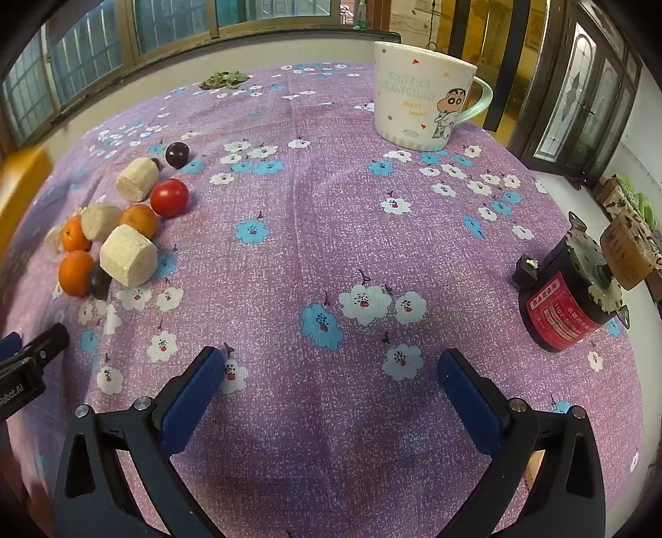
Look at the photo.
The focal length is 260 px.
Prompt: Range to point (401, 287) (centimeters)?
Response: 13.2cm

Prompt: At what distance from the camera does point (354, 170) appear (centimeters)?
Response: 19.2cm

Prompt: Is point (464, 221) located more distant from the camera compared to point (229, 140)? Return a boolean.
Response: false

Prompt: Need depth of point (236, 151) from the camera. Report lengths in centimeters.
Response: 21.4cm

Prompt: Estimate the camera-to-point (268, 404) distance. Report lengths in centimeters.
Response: 9.9cm

